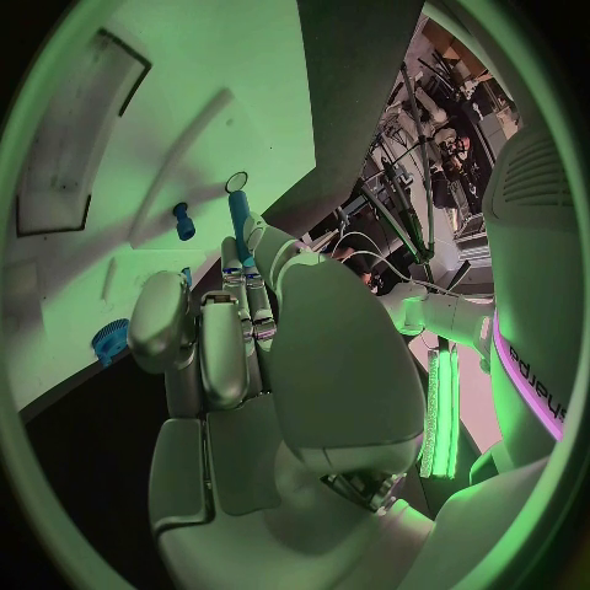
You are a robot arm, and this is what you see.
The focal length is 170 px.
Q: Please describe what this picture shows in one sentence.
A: A wide-angle view shows a robotic hand with jointed fingers holding a blue object over a pale work surface, with other blue items on that surface and a cluttered room in the background.
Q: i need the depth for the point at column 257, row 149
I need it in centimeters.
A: approx. 11.1 cm
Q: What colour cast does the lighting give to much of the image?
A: The lighting gives much of the image a green cast.
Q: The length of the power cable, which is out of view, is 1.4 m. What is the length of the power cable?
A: The power cable is 1.4 m long.
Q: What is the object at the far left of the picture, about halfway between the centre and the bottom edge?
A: It is a blue, rounded object with a ridged edge.
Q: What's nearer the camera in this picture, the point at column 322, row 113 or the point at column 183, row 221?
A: the point at column 183, row 221
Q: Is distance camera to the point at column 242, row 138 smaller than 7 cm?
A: no
